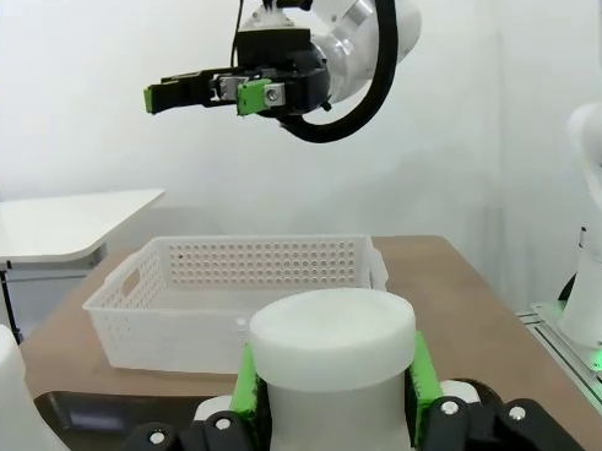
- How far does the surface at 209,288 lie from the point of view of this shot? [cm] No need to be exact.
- 58 centimetres
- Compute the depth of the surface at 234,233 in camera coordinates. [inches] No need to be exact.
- 59 inches
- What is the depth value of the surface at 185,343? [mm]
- 377 millimetres
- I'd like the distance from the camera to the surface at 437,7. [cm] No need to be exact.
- 131 centimetres
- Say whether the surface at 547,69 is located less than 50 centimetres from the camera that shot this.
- no
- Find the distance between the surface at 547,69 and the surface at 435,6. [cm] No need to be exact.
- 46 centimetres
